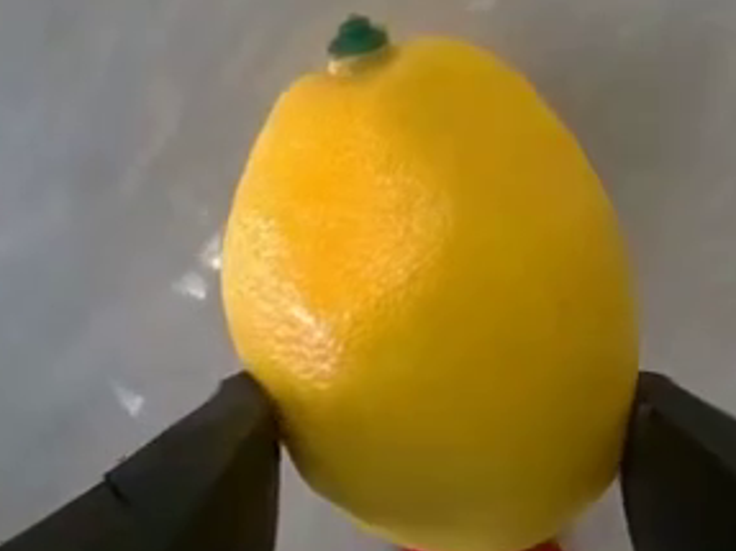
**Question:** I'd like to know the width of the lemon. Reply in plain English.
**Answer:** The breadth of the lemon is about 4.9 centimeters.

**Question:** Quick one: depth of the lemon? Reply in plain English.
**Answer:** The lemon sits 8.7 centimeters from the camera.

